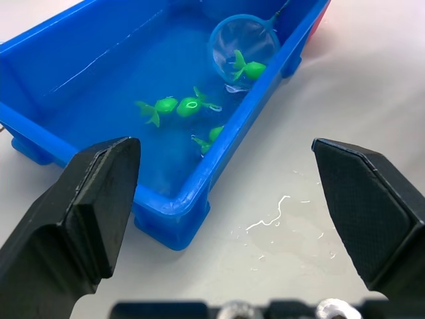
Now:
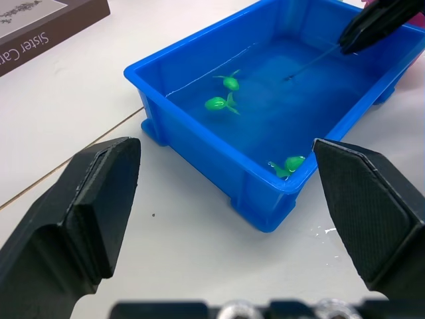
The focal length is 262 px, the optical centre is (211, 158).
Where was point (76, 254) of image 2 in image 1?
on the gripper
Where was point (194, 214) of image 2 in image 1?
hidden
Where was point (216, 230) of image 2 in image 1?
hidden
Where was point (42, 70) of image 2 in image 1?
out of view
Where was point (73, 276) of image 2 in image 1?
on the gripper
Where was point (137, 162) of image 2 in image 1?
on the gripper
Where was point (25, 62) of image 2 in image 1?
out of view
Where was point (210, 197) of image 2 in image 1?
hidden
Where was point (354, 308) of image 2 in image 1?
on the gripper
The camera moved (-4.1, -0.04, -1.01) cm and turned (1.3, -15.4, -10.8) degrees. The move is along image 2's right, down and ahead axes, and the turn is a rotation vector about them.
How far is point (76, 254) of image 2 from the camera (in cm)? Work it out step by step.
In image 1: it moves with the camera, so can't triangulate
Depth ≈ 5.8 cm
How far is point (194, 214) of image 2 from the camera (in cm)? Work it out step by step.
In image 1: hidden, so can't triangulate
Depth ≈ 23.2 cm
